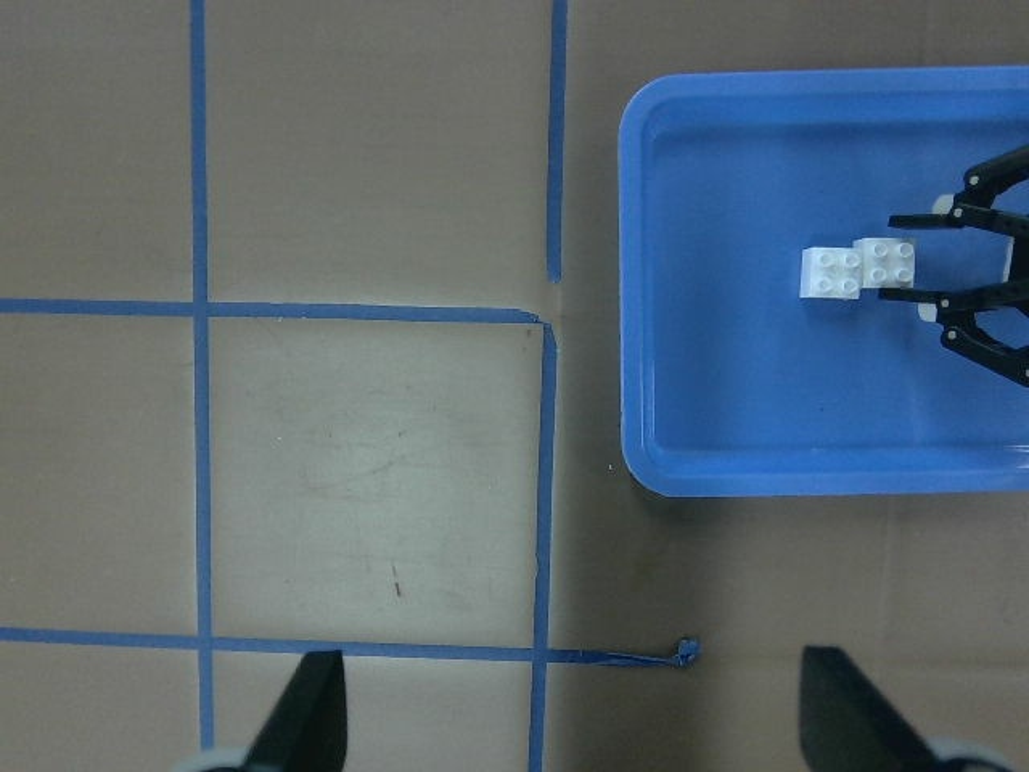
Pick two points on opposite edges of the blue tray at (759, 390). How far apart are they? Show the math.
True size ≈ 26.2 cm
Opposite edges: (823, 73), (828, 493)
Apparent size = √((828 − 823)² + (493 − 73)²) = 420 px
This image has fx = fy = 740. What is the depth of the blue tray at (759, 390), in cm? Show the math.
Depth = focal length × true size ÷ apparent size = 740 × 26.2 ÷ 420 = 46.2 cm
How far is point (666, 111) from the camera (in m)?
0.470
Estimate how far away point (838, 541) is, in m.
0.513
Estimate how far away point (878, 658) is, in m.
0.521
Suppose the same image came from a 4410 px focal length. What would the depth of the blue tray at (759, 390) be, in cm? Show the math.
Depth = focal length × true size ÷ apparent size = 4410 × 26.2 ÷ 420 = 275.1 cm
